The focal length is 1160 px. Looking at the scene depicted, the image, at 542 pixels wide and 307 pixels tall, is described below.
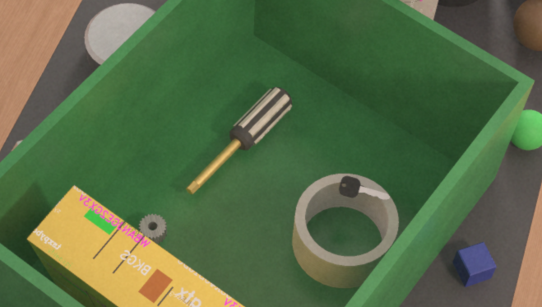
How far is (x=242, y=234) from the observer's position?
1.089 m

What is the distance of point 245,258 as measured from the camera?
42.35 inches

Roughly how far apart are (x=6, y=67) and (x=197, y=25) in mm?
1274

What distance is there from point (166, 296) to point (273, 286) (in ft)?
0.587

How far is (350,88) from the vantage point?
116.3 centimetres

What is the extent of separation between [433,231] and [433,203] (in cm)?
5.9

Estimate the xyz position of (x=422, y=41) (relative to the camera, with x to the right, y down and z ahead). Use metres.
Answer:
(0.135, -0.100, 1.032)

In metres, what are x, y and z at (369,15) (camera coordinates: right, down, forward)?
(0.090, -0.126, 1.054)

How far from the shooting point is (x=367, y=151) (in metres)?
1.140

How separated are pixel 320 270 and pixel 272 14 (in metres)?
0.272

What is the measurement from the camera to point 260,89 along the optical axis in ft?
3.850

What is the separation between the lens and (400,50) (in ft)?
3.487

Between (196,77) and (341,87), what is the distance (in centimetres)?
14.9

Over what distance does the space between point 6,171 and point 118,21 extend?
0.293 m

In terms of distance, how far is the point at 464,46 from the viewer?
39.50 inches

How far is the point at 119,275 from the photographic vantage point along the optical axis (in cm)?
91.4

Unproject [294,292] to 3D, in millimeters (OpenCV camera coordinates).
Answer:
(22, 127, 1060)

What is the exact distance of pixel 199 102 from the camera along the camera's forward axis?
1163mm
